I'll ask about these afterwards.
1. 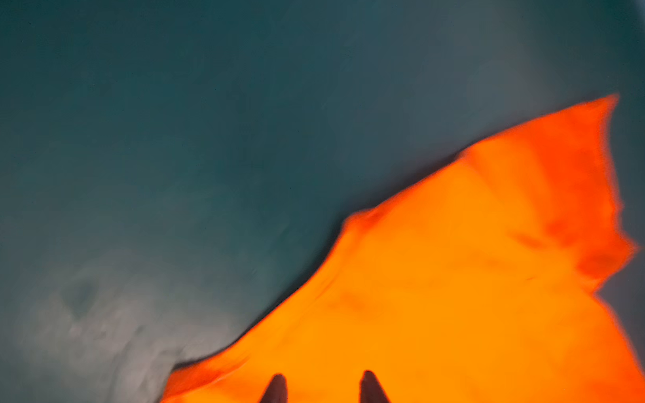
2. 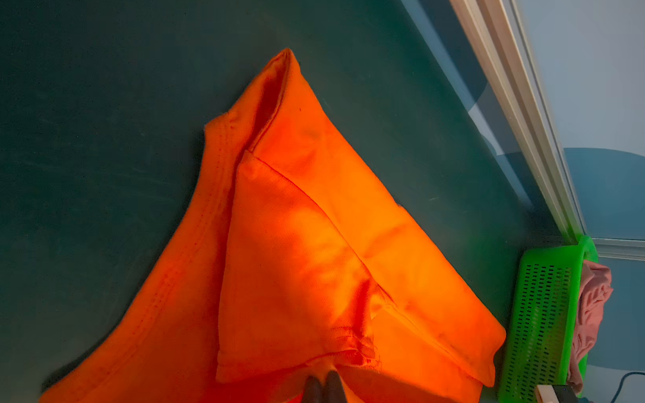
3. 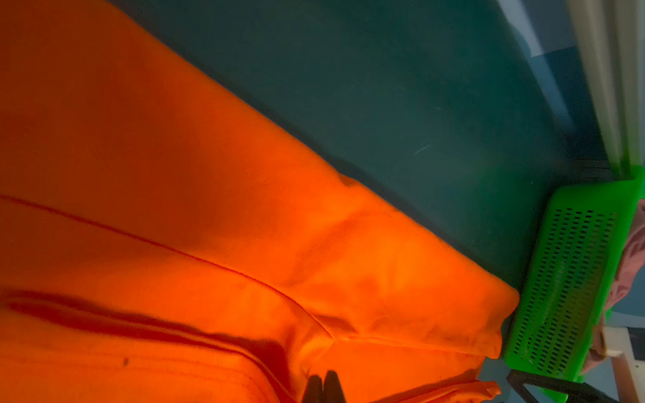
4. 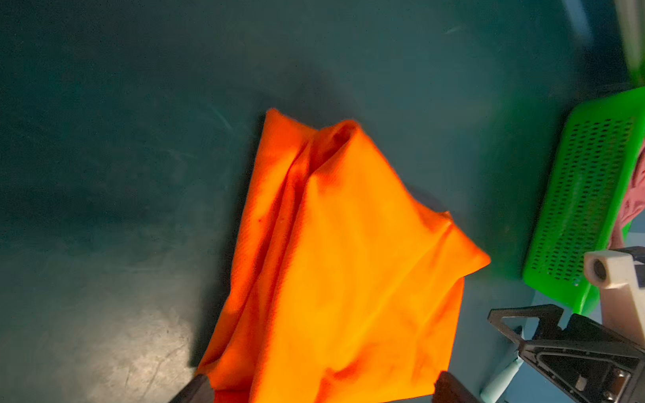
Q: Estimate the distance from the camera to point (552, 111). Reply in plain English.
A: Point (552, 111) lies at roughly 0.438 m from the camera.
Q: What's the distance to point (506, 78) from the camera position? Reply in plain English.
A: From the viewpoint of this photo, point (506, 78) is 0.326 m away.
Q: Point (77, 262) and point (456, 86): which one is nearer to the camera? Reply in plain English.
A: The nearer to the camera, of point (77, 262) and point (456, 86), is point (77, 262).
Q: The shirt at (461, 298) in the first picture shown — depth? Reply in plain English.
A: The photo places the shirt at (461, 298) in the first picture shown at a depth of 0.209 m.
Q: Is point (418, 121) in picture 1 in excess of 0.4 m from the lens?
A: No
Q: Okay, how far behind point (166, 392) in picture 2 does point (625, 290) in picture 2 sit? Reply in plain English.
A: Along the optical axis, point (625, 290) in picture 2 is offset behind point (166, 392) in picture 2 by 0.450 m.
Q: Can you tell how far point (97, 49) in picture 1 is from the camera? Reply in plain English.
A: Point (97, 49) in picture 1 sits 0.150 m from the camera.
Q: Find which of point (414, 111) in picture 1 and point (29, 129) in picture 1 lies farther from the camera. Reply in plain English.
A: Measured from the camera, the farther of point (414, 111) in picture 1 and point (29, 129) in picture 1 is point (414, 111) in picture 1.
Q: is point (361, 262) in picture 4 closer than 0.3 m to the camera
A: Yes
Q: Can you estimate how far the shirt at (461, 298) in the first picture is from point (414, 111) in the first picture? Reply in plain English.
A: The shirt at (461, 298) in the first picture lies at a distance from point (414, 111) in the first picture of about 0.143 m.
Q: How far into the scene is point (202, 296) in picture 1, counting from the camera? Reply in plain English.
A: The camera sees point (202, 296) in picture 1 at a depth of 0.162 m.
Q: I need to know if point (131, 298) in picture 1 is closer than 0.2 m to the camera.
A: Yes
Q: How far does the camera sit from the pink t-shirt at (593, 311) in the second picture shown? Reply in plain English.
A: The depth at the pink t-shirt at (593, 311) in the second picture shown is 0.518 m.
